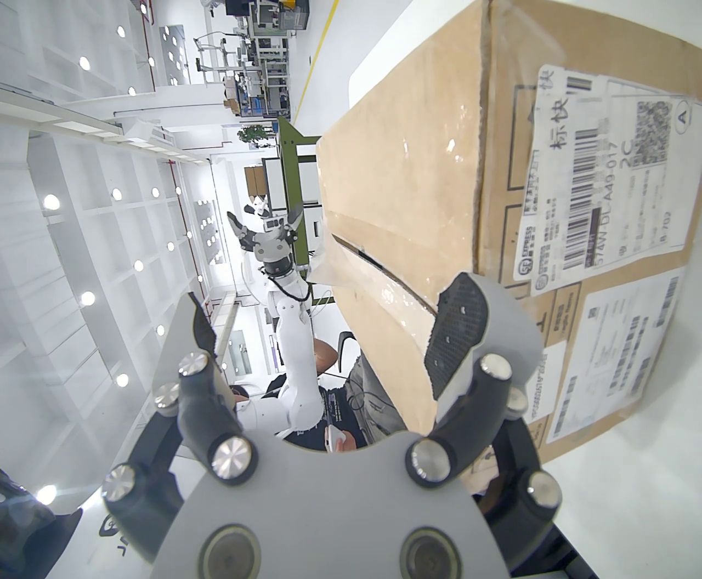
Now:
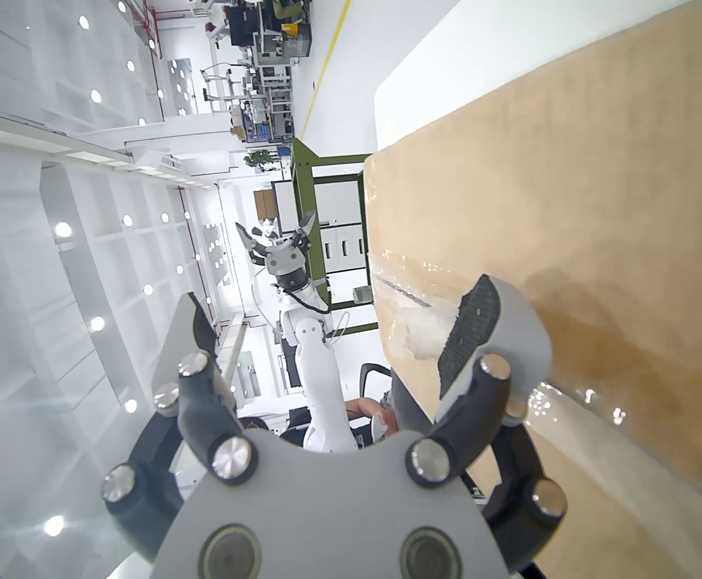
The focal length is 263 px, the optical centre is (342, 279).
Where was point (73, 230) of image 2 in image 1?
[61, 202]
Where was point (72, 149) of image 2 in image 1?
[60, 119]
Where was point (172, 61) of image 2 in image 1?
[164, 27]
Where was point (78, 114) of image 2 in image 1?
[66, 82]
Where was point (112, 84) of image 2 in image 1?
[101, 51]
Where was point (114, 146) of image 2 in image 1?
[103, 116]
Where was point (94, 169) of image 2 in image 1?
[83, 140]
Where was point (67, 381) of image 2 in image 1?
[58, 353]
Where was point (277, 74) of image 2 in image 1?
[273, 46]
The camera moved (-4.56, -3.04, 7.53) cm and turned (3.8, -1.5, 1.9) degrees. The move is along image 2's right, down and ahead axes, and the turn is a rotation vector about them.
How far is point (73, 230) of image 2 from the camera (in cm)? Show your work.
Same point in image 1: (61, 202)
Lens distortion: too large to triangulate
Depth ~ 379.4 cm
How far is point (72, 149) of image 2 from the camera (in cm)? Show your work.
Same point in image 1: (60, 119)
Lens distortion: too large to triangulate
Depth ~ 349.3 cm
